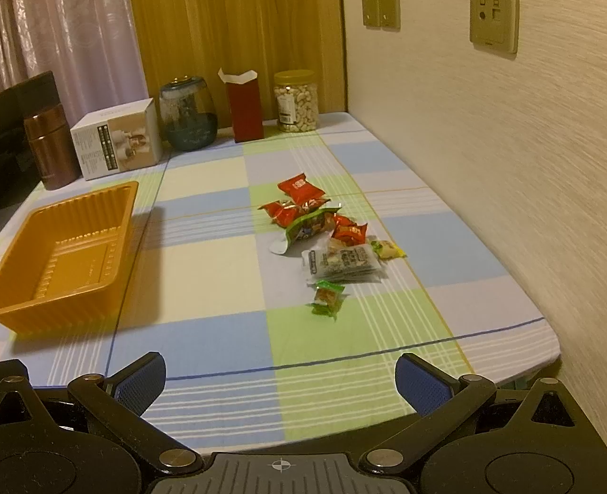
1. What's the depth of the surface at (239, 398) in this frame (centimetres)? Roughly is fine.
28
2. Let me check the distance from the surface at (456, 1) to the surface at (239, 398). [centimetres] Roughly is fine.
53
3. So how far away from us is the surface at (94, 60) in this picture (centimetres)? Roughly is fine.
131
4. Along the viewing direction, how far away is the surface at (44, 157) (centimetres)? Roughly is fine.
65
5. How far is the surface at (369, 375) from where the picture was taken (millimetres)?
294
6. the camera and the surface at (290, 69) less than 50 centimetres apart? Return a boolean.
False
